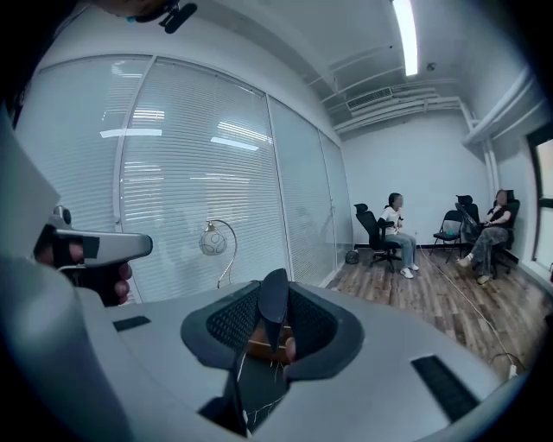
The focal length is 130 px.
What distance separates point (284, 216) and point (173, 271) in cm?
87.3

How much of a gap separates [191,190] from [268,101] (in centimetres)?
122.0

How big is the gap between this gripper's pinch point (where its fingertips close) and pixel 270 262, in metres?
0.921

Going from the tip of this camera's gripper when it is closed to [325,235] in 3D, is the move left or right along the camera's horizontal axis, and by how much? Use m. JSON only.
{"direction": "right", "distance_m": 0.629}

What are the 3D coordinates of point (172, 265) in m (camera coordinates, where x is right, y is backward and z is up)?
(-0.531, -0.539, -0.234)

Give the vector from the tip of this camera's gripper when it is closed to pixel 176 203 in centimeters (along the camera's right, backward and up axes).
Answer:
(-51.4, -47.3, 13.8)

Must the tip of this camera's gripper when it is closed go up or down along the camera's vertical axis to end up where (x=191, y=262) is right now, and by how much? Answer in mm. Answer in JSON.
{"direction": "down", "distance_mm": 174}

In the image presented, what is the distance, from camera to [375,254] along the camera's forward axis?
6.668ft

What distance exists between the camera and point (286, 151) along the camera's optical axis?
1.201 meters

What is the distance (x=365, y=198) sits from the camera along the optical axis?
238.4 centimetres

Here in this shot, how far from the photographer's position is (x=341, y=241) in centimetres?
204.4

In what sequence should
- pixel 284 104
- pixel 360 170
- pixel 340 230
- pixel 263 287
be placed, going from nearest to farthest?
1. pixel 263 287
2. pixel 284 104
3. pixel 340 230
4. pixel 360 170

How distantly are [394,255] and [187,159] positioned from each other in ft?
9.084

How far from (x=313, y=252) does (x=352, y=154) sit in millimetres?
2435

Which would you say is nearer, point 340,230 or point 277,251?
point 277,251

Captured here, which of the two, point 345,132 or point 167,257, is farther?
point 345,132

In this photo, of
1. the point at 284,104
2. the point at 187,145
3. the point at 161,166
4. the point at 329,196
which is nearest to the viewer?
the point at 161,166

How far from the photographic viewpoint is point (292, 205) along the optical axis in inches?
46.84

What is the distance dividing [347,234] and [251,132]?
7.545 ft

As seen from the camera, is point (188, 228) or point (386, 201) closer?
point (188, 228)

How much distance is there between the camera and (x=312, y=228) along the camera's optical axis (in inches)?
55.20

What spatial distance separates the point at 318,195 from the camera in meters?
1.560

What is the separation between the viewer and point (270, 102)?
1103 mm

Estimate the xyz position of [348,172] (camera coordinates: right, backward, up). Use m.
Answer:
(1.572, -2.557, 1.041)

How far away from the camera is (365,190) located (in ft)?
7.774

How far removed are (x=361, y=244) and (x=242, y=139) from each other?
2.902 metres

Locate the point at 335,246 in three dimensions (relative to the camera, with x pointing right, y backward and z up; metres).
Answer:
(0.881, -1.837, -0.403)
